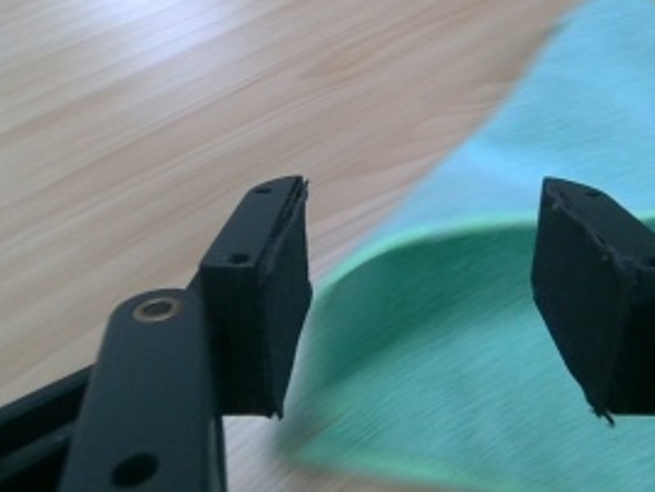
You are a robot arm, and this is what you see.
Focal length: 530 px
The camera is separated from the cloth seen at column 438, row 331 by 19.0cm.
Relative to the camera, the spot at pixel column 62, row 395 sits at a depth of 7.4cm.
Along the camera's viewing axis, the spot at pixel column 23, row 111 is 24.0cm out.
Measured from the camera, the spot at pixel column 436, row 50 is 25.7cm away.
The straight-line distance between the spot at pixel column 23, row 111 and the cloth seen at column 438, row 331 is 19.8cm.
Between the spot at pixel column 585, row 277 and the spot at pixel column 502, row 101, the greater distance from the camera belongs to the spot at pixel column 502, row 101.
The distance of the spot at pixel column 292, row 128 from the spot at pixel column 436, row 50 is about 8.6cm.
